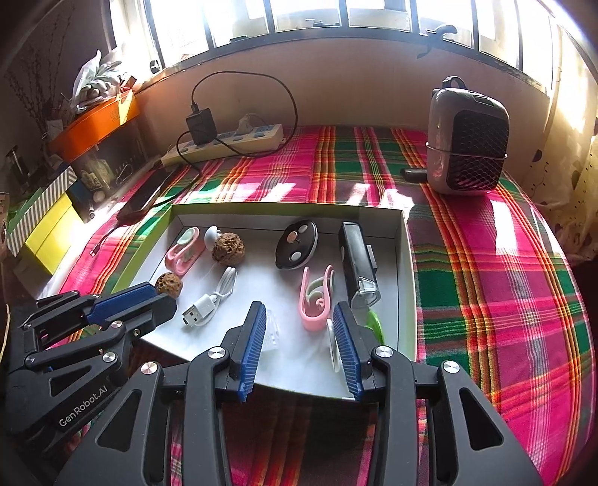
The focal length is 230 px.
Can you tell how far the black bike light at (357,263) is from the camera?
Approx. 15.6 centimeters
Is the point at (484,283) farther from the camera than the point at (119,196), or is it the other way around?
The point at (119,196)
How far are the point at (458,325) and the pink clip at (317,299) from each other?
Approx. 11.3 centimeters
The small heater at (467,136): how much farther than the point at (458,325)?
Approx. 3.3 centimeters
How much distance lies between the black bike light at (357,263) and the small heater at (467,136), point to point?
Approx. 19.0 centimeters
